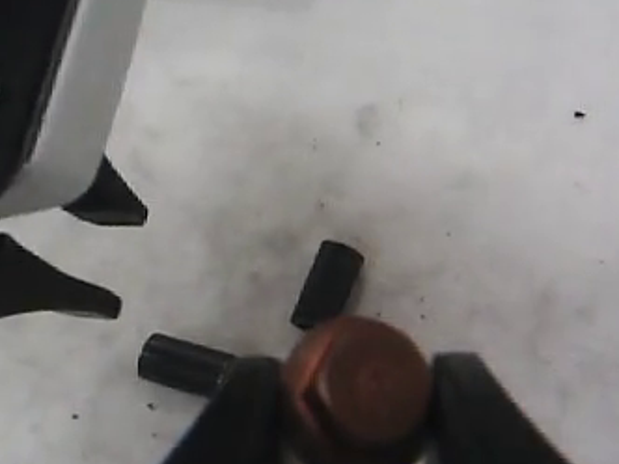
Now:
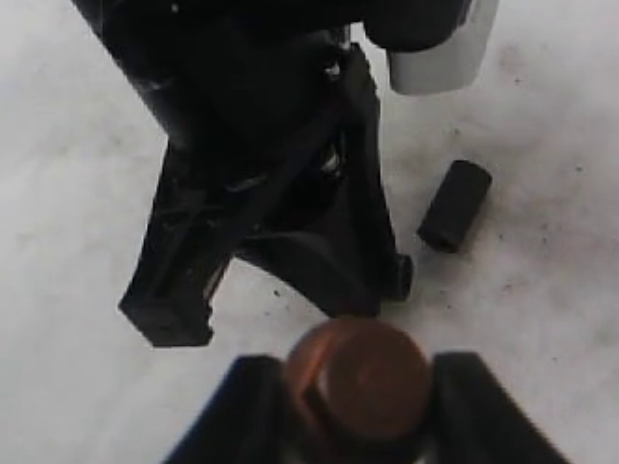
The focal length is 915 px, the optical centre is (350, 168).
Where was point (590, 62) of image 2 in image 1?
[446, 118]
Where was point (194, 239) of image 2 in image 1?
moved
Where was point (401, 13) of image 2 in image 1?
moved
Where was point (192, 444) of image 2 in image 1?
on the gripper
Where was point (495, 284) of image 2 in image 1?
hidden
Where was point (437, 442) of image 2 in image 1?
on the gripper
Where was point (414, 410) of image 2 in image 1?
on the gripper
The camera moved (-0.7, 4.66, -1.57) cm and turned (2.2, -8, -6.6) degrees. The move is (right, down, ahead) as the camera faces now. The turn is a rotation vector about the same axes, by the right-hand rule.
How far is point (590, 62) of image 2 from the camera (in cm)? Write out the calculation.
Same point in image 1: (446, 118)
Lens distortion: small
Without the rotation = (446, 118) rotated by (-2.2, 8, 6.6) degrees = (581, 171)
Parallax in y = 171 − 62 = 109 px
Pixels from centre = 171 − 168 = 3 px
Depth = (focal length × move down − pixels from centre × move ahead) ÷ parallax = (915 × 4.66 − 3 × (-1.57)) ÷ 109 = (4263.9 − (-4.71)) ÷ 109 = 4268.61 ÷ 109 = 39.2 cm
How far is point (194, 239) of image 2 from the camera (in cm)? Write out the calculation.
Same point in image 1: it moved, so can't triangulate
Depth ≈ 25.5 cm
